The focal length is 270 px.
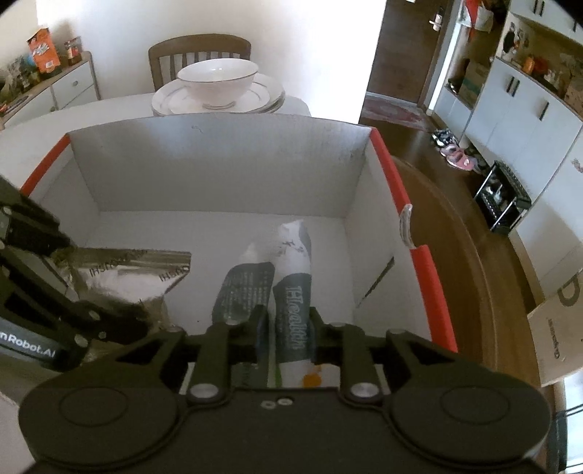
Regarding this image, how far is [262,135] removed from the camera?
0.648 ft

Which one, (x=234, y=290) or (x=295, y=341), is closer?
(x=295, y=341)

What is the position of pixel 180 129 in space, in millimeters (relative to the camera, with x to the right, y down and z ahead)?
(-84, -94, 190)

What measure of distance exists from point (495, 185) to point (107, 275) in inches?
80.41

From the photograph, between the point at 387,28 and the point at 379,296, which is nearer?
the point at 379,296

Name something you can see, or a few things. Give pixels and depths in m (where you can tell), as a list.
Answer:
- brown carton [561,321]
- wooden chair [200,47]: 0.808 m

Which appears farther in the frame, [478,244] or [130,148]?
[478,244]

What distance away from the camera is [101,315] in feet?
0.359

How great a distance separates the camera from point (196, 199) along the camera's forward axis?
0.821 feet

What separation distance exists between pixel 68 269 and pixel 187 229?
12.8 cm

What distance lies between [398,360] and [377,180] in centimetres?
13.6

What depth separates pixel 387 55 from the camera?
2.013 m

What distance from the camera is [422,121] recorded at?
2.191 m

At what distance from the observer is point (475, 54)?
1501 millimetres

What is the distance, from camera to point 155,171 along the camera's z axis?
0.221 metres

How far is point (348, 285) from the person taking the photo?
22.7cm

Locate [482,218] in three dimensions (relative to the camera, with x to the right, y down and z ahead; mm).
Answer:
(1310, -199, 1445)

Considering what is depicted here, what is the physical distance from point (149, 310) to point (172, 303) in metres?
0.054
